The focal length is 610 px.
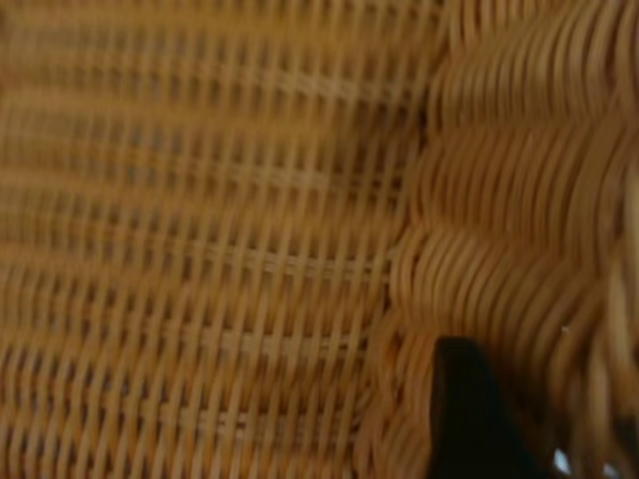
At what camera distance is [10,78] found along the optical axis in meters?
0.170

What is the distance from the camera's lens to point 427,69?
0.502 ft

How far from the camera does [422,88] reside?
154mm

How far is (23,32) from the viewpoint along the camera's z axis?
168mm

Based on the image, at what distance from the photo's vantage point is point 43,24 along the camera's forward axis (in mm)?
167

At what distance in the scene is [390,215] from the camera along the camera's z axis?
0.159 meters

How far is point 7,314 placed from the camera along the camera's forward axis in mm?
177

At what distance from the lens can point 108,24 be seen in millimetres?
164
